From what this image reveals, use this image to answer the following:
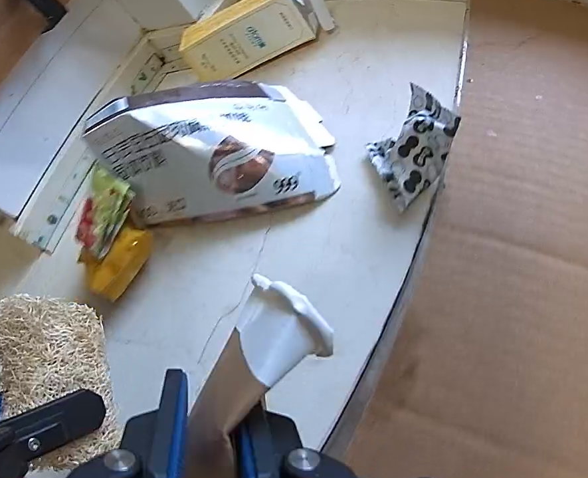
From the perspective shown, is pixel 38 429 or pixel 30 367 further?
pixel 30 367

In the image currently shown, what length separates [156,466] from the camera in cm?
6.8

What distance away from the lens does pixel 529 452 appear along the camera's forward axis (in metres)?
0.145

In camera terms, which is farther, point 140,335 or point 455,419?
point 140,335

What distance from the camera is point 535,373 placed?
16.0 centimetres

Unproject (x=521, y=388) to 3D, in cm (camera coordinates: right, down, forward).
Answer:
(11.0, 6.5, 16.0)

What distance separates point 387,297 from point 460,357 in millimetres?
53

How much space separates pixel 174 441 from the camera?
76 mm

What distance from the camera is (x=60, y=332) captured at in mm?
151

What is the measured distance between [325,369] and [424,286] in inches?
2.66

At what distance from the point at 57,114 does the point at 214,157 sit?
0.753ft

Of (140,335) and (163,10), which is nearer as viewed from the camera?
(140,335)

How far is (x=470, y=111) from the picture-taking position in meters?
0.234

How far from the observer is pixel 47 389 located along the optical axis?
14.1cm

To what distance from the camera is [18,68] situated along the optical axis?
30.3 cm

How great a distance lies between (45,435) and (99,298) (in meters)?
0.197

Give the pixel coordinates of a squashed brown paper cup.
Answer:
[274, 343]

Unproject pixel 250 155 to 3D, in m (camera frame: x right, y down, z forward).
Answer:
(-0.026, -0.053, 0.253)
